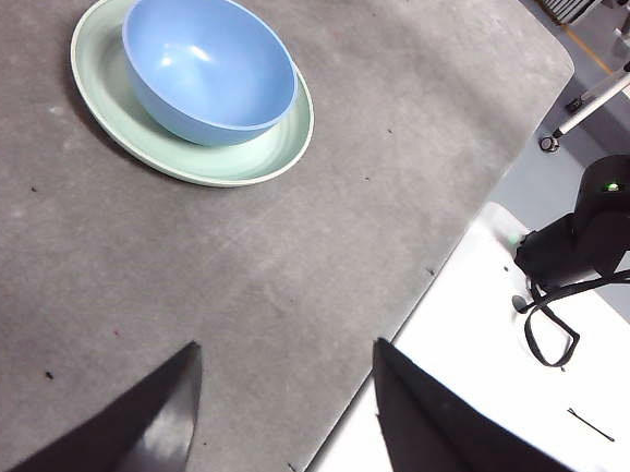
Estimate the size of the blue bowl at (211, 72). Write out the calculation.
Physical size ≈ 13.5 cm
Edge pixels: (138, 0), (267, 129)
Apparent size = √((267 − 138)² + (129 − 0)²) = 182 px
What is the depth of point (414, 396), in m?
0.091
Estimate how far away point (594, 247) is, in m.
0.437
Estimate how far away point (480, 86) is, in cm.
65.7
